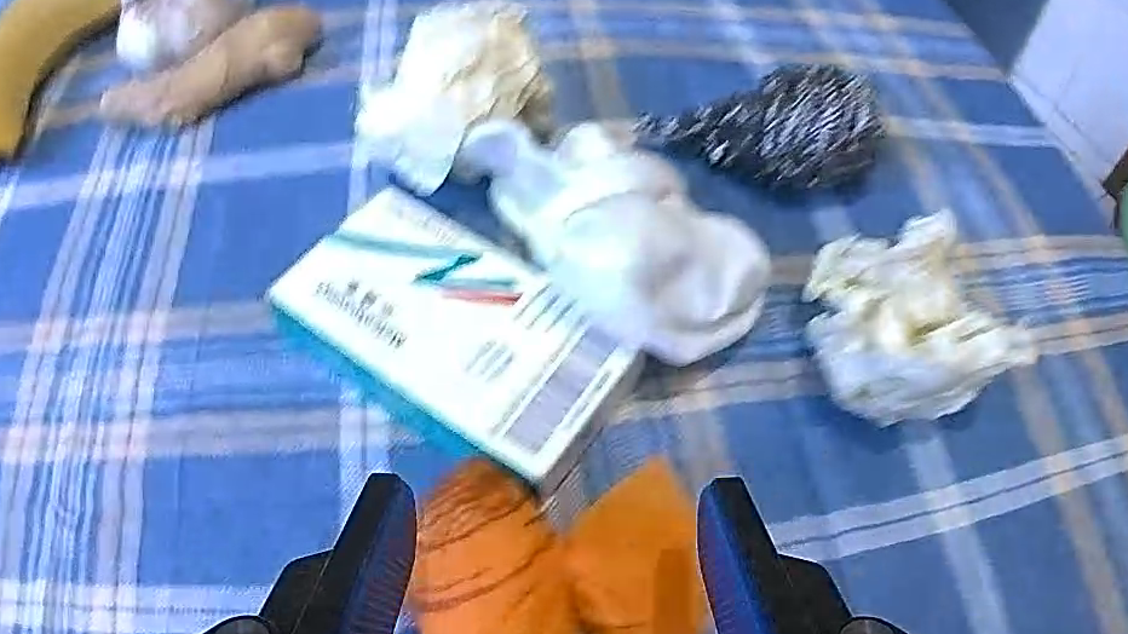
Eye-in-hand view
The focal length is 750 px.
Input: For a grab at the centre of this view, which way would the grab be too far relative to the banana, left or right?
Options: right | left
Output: right
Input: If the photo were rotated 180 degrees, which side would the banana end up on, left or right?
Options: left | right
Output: right
